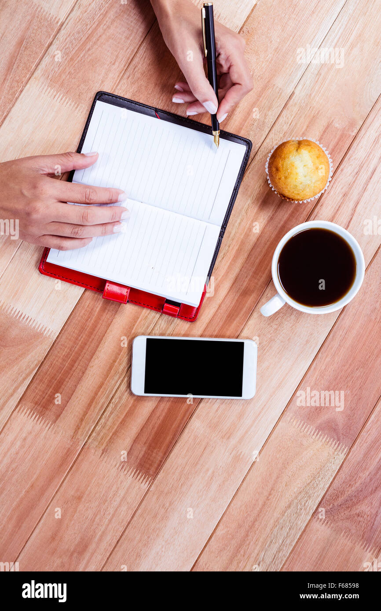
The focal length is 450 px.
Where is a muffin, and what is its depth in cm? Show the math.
Location: (298, 169)
Opposite edges: (269, 181), (327, 158)
Apparent span = sqrt((327 - 269)^2 + (181 - 158)^2) = 62 px
Physical span ≈ 6.2 cm
Distance from the camera = focal length * physical span / apparent span = 450 * 6.2 / 62 = 45.0 cm
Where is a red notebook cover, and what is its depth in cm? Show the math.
Location: (128, 291)
Opposite edges: (123, 302), (176, 115)
Apparent span = sqrt((176 - 123)^2 + (302 - 115)^2) = 194 px
Physical span ≈ 21.6 cm
Distance from the camera = focal length * physical span / apparent span = 450 * 21.6 / 194 = 50.1 cm
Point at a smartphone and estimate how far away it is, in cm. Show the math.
Location: (193, 367)
Opposite edges: (132, 365), (255, 369)
Apparent span = sqrt((255 - 132)^2 + (369 - 365)^2) = 123 px
Physical span ≈ 13.9 cm
Distance from the camera = focal length * physical span / apparent span = 450 * 13.9 / 123 = 50.9 cm
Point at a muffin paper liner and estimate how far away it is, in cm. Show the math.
Location: (317, 194)
Opposite edges: (271, 187), (330, 158)
Apparent span = sqrt((330 - 271)^2 + (187 - 158)^2) = 66 px
Physical span ≈ 7.2 cm
Distance from the camera = focal length * physical span / apparent span = 450 * 7.2 / 66 = 49.1 cm
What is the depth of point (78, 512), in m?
0.516
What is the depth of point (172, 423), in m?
0.515
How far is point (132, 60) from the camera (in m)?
0.496
